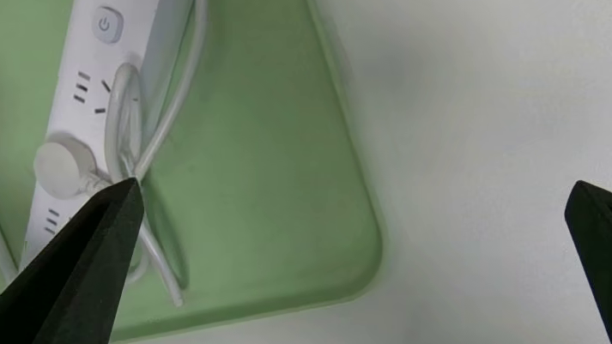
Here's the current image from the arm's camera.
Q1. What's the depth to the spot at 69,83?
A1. ~30.4 centimetres.

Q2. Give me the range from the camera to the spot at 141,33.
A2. ~28.5 centimetres.

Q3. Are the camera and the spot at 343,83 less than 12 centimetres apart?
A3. No.

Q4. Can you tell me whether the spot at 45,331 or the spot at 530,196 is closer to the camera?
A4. The spot at 45,331.

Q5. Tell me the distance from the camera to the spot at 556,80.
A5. ~25.5 centimetres.

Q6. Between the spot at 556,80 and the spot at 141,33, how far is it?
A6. ~20.0 centimetres.

